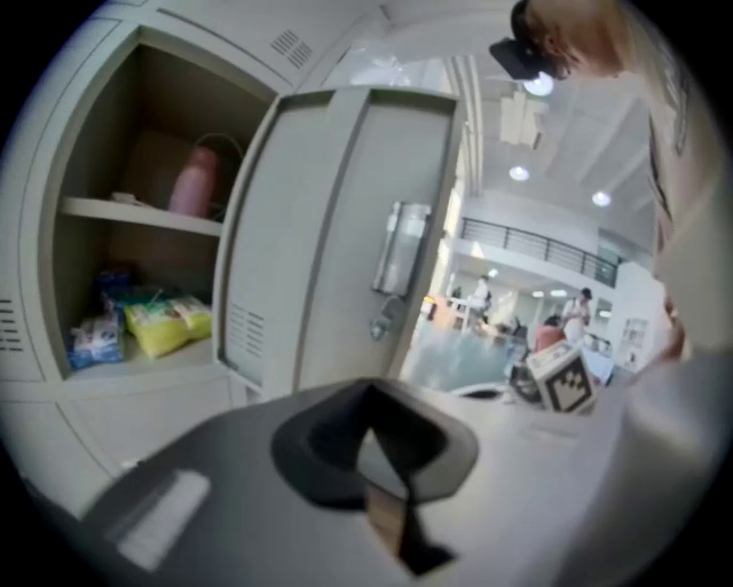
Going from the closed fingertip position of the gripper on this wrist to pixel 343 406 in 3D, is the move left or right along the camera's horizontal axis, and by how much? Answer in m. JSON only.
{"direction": "left", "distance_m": 0.020}

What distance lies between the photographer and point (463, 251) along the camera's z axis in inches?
194.19

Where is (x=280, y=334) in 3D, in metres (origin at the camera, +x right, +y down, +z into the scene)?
(-0.096, 0.045, 0.173)

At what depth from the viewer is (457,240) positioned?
495.1 centimetres

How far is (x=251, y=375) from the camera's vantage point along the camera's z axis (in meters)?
0.201

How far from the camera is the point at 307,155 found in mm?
154

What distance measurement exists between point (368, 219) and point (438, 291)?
16.560 ft

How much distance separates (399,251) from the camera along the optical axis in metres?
0.151

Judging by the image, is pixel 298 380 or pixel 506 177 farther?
pixel 506 177

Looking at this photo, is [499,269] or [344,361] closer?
[344,361]

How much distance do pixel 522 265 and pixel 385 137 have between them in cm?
653.7

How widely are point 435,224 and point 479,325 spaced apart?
194.25 inches

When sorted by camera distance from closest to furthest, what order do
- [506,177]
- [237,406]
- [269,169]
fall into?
[269,169] → [237,406] → [506,177]

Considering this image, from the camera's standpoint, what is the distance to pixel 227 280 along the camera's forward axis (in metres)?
0.197

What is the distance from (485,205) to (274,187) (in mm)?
6676

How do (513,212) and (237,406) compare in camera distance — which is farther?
(513,212)

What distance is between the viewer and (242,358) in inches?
8.08

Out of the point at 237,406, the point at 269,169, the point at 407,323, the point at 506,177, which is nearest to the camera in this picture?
the point at 407,323

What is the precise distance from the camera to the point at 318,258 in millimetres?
164

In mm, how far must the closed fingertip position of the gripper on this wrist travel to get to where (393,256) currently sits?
98

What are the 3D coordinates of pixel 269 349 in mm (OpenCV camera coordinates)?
(-113, 65, 178)

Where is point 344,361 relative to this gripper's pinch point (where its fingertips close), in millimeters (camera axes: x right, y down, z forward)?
(-33, 19, 63)

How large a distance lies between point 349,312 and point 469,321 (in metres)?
4.851

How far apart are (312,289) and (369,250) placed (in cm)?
6.9

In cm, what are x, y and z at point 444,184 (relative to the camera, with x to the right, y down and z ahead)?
(6.9, -9.8, 13.2)

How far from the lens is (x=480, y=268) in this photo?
4.815 m

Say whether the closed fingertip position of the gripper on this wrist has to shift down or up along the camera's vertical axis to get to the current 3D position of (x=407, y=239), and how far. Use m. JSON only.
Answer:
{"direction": "up", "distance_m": 0.102}
